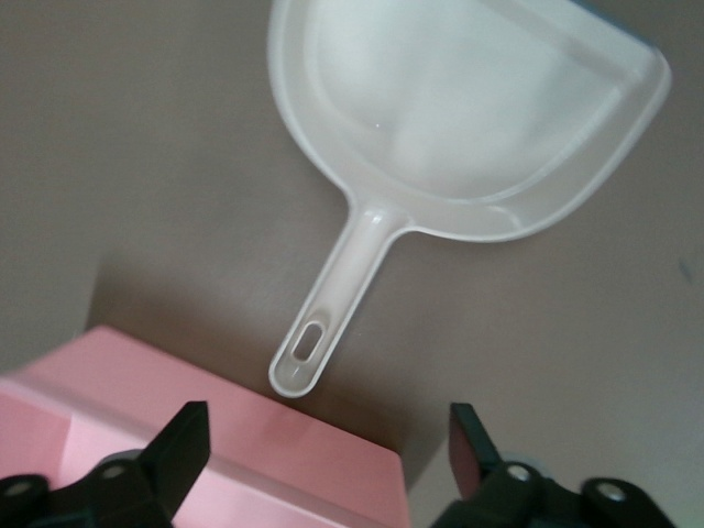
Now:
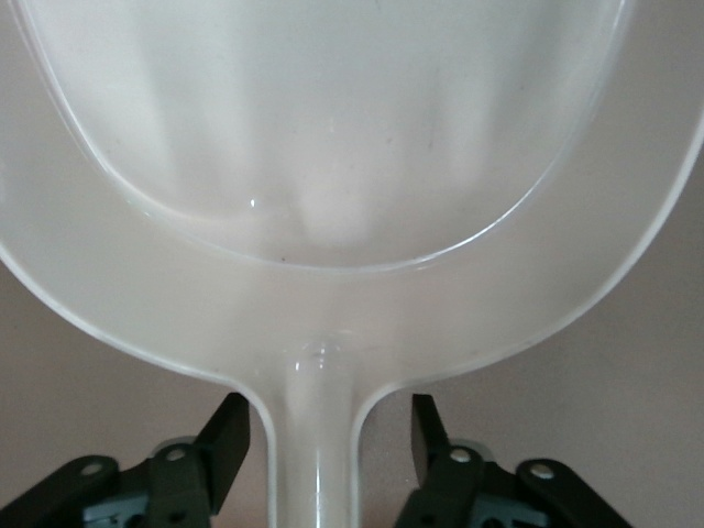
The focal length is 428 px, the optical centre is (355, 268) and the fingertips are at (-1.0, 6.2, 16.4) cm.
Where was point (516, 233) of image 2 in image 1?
[495, 204]
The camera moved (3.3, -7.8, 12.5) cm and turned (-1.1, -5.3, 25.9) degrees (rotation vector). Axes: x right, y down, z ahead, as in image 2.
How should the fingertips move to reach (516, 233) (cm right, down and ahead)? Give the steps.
Match in image 1: (495, 204)
Lens distortion: small
Without the rotation = (495, 204) rotated by (1.1, 5.3, -25.9) degrees = (494, 128)
Shift in y = 128 - 233 = -105 px
Pixels from centre = 128 - 268 = -140 px
Depth = (focal length * move down - pixels from centre * move ahead) / shift = (428 * (-7.8) - (-140) * 12.5) / (-105) = (-3338.4 - (-1750)) / (-105) = -1588.4 / (-105) = 15.1 cm
Right of the camera = (x - centre x) * depth / focal length = (516 - 355) * 15.1 / 428 = 5.7 cm
Down from the camera = (y - centre y) * depth / focal length = (233 - 268) * 15.1 / 428 = -1.2 cm
From the fingertips = (right, down, depth) - fingertips = (5.7, -1.2, 15.1) - (-1.0, 6.2, 16.4) = (6.7, -7.4, -1.3) cm
Between the fingers? no
